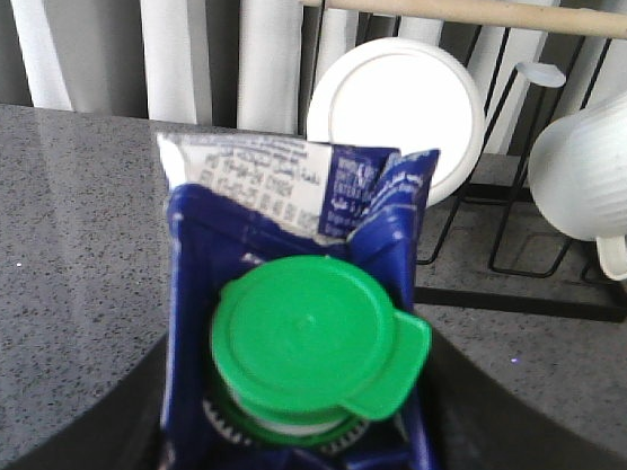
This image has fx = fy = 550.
how far is the spot at (159,336) from the spot at (552,318) in real life -> 250 mm
how far away is the spot at (288,327) from the camera in this shot -> 83 mm
Which is closest to the camera between the spot at (317,460) and the spot at (193,130)? -> the spot at (317,460)
What is the distance between the camera and the spot at (159,336)? -> 327 mm
Which has more distance from the camera: the spot at (552,318) or the spot at (492,436)? -> the spot at (552,318)
The spot at (134,235) — depth? -> 389 mm
Can you estimate how far the spot at (193,130) is from the spot at (317,460)? -> 452 mm
